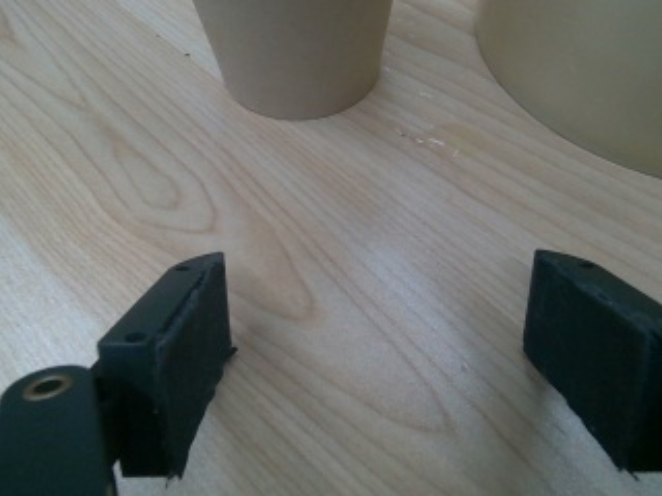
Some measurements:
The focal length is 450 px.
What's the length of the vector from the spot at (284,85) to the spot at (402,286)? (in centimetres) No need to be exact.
About 7 centimetres.

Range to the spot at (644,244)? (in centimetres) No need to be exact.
About 12 centimetres.

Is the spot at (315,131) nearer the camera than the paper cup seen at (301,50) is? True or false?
False.

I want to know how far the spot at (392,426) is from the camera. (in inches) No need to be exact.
About 4 inches.

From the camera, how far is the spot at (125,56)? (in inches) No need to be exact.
About 6 inches.

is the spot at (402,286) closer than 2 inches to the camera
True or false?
False.

